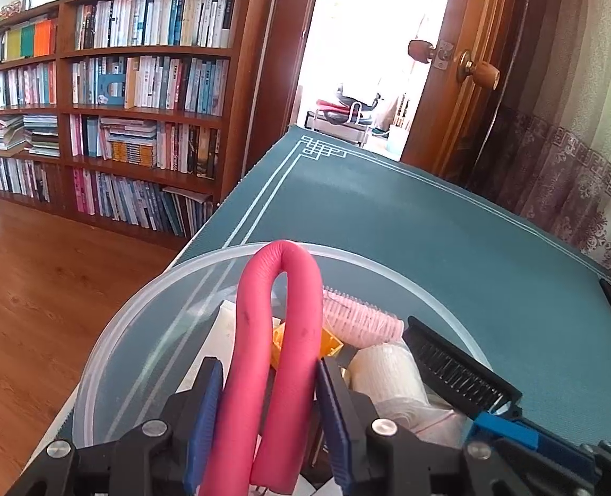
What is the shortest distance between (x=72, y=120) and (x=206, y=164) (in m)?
0.683

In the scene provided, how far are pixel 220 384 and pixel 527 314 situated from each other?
1.060ft

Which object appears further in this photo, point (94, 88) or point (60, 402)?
point (94, 88)

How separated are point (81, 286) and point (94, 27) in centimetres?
105.4

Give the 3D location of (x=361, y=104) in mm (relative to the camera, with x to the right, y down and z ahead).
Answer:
(510, -1265, 2648)

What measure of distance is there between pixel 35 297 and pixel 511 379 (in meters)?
1.369

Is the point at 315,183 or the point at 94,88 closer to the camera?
the point at 315,183

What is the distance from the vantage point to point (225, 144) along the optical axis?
1054 millimetres

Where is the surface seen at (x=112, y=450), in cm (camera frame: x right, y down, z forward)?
(-5.0, 5.3, 6.2)

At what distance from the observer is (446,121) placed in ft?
1.926

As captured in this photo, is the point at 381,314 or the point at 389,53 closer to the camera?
the point at 381,314

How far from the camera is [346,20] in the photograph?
2689 millimetres

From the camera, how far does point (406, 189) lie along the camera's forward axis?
437 mm

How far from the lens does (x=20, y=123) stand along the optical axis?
106.9 centimetres

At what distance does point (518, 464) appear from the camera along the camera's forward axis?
7.9 centimetres

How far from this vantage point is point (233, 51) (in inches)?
33.74

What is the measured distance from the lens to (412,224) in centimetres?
35.9
